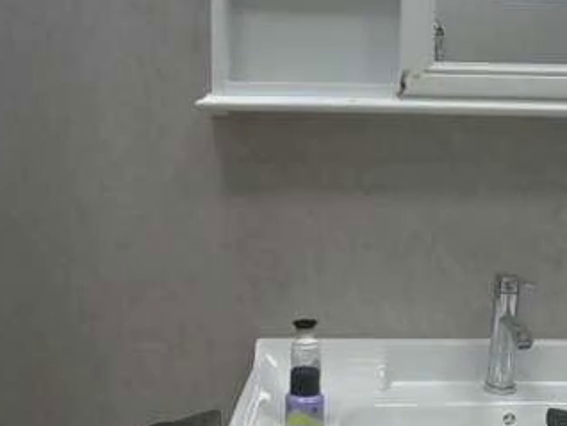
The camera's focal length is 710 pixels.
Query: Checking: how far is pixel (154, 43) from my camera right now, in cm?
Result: 112.2 centimeters.
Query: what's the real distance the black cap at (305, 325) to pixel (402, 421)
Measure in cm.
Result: 23.4 centimeters.
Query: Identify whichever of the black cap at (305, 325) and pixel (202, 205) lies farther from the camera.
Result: Pixel (202, 205).
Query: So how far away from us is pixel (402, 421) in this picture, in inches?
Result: 39.3 inches.
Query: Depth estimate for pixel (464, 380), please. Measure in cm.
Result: 108.5 centimeters.
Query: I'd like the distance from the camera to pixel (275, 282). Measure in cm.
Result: 113.6 centimeters.
